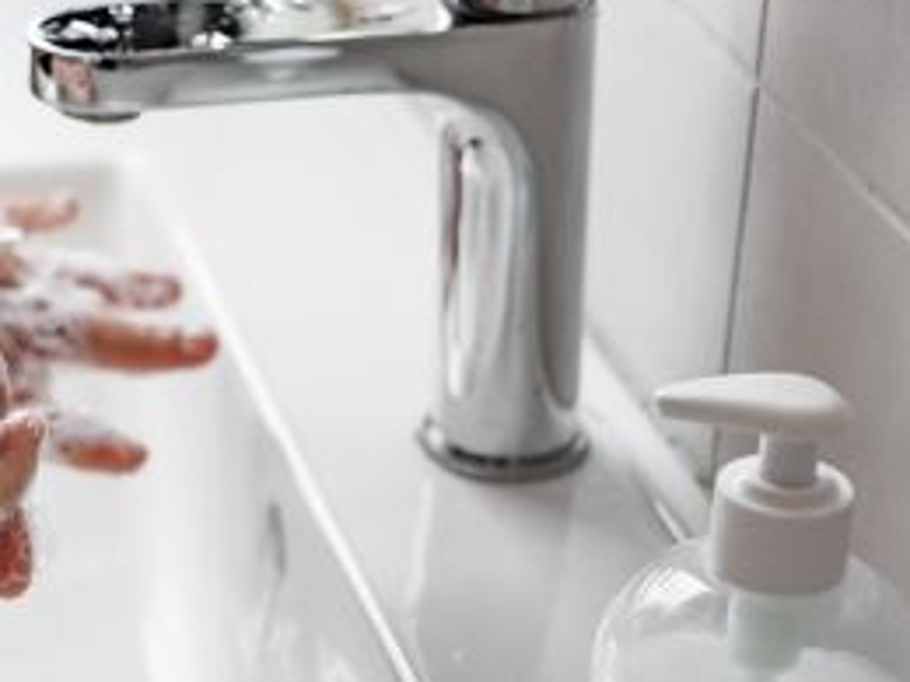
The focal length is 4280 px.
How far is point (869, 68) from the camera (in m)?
1.108
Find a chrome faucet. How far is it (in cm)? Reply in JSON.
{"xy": [411, 50], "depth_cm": 118.1}
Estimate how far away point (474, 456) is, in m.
1.270
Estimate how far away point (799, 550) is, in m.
1.009
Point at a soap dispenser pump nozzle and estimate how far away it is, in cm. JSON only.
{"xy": [775, 484], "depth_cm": 101.4}
